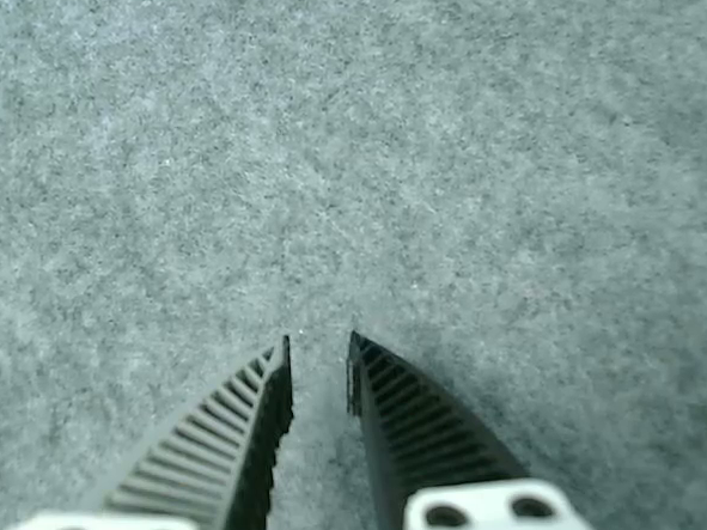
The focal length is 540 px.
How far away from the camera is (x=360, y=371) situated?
117 mm

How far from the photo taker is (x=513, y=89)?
184mm

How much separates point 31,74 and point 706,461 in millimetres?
254

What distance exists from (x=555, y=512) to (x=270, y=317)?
0.112m

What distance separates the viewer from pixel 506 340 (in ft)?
0.549

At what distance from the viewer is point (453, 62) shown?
0.614 ft

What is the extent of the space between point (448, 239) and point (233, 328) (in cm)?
7.4

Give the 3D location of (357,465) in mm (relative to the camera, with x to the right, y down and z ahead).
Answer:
(1, 59, 162)

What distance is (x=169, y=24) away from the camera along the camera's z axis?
196 millimetres

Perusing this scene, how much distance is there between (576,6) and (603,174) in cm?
6.2

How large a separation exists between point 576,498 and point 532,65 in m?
0.137

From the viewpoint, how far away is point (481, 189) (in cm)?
17.7

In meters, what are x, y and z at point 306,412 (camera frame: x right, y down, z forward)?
(-0.014, 0.045, 0.165)

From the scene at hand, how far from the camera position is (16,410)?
16.9 centimetres

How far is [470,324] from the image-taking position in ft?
0.553

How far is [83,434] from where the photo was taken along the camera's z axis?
167 millimetres

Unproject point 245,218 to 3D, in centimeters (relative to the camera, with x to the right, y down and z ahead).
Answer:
(-3.6, -1.6, 17.9)

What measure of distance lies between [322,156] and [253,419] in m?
0.106
